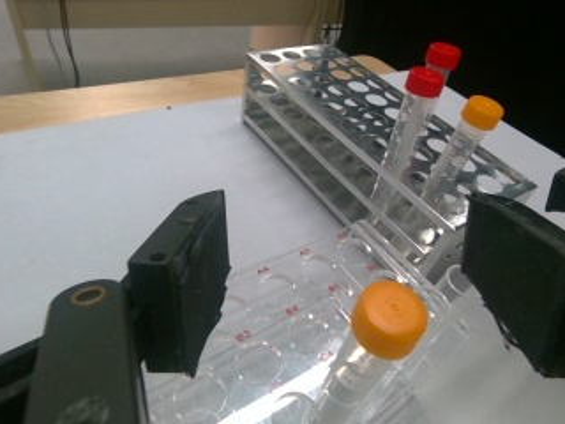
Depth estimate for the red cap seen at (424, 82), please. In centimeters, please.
21.7 centimeters, roughly.
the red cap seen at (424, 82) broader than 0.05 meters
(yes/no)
No.
